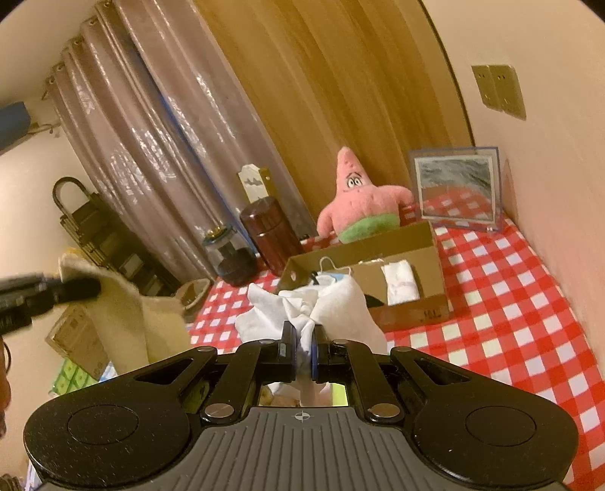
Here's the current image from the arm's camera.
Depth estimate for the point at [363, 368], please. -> About 7.5 cm
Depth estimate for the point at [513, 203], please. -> About 47.3 cm
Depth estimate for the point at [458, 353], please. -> About 35.8 cm
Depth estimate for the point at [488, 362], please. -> About 31.8 cm
